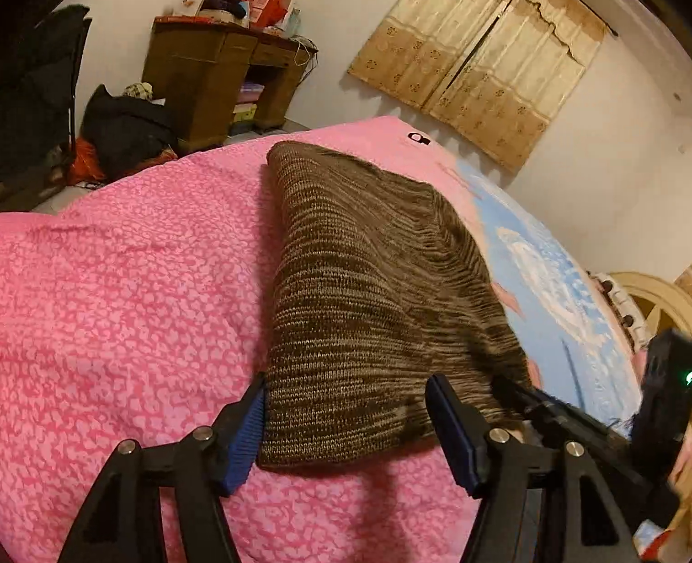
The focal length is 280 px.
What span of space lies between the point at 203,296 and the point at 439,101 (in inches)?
79.66

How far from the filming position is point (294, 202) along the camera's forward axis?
0.144 m

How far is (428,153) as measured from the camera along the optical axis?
0.718 m

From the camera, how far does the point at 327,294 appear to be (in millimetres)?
114

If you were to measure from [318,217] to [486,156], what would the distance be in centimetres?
210.7

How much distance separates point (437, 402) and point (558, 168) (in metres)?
2.325

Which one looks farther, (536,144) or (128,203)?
(536,144)

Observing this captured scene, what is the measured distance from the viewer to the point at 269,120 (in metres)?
1.682

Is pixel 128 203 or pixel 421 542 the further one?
pixel 128 203

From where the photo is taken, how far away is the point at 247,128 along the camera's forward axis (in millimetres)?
1614

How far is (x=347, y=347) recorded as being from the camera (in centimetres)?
10.9

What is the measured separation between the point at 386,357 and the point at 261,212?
122 millimetres

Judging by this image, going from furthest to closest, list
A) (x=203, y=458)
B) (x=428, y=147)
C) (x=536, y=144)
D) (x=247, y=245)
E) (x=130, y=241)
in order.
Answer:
(x=536, y=144), (x=428, y=147), (x=247, y=245), (x=130, y=241), (x=203, y=458)

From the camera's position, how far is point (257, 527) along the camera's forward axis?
2.52 inches

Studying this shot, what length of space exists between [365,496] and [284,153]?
21.4 cm

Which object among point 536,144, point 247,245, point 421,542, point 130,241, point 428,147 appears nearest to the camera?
point 421,542

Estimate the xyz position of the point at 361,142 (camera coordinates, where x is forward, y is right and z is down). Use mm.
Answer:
(444, 27, -241)

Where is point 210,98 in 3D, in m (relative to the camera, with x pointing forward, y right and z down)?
(1.009, -0.635, -0.879)

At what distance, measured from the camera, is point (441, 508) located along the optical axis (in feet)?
0.310

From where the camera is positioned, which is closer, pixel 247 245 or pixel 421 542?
pixel 421 542

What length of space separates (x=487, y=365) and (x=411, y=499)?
0.097m

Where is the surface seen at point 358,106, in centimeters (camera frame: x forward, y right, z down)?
(176.4, 8.5, -128.0)

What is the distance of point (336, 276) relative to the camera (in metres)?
0.119
